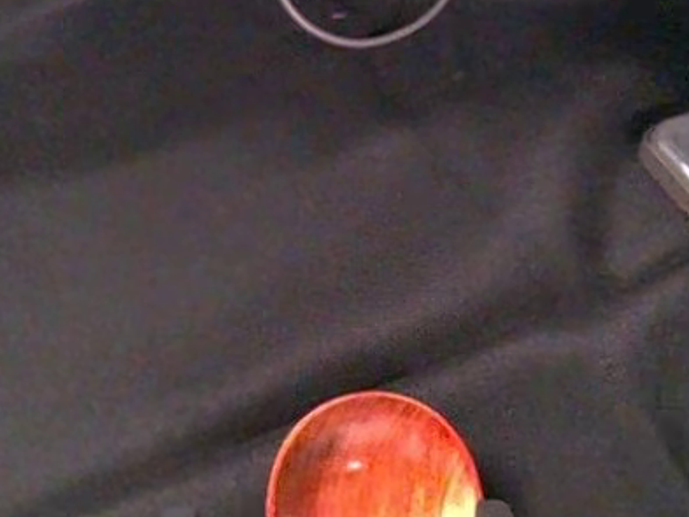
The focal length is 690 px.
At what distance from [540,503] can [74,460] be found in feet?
0.527

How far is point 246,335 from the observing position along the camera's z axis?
26.3 cm

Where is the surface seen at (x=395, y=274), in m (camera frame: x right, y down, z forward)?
(0.020, 0.006, 0.276)

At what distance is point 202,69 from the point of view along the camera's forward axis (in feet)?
1.135

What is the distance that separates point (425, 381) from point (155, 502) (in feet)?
0.340

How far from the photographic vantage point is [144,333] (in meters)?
0.265

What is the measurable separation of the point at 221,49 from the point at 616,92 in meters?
0.190

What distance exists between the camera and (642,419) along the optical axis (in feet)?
0.794

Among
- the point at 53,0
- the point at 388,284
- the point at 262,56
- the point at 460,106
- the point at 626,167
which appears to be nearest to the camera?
the point at 388,284

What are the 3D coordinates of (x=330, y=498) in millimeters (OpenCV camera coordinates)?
(-4, 71, 202)

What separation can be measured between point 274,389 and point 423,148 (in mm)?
128

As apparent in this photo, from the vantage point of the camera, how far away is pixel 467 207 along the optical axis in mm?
291

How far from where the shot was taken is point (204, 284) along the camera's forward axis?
27.7cm

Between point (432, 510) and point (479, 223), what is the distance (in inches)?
5.01

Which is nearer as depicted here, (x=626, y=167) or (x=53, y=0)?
(x=626, y=167)

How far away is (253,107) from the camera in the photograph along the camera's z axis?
1.081 ft

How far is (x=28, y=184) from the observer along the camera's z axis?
309 millimetres

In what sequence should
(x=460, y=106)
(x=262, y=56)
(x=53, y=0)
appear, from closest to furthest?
(x=460, y=106)
(x=262, y=56)
(x=53, y=0)

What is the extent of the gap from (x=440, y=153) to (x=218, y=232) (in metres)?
0.103

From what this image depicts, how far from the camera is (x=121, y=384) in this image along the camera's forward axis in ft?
0.829

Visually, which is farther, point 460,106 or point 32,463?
point 460,106

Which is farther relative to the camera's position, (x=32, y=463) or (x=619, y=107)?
(x=619, y=107)

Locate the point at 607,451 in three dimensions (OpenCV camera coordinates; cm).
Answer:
(8.8, 6.5, 23.8)
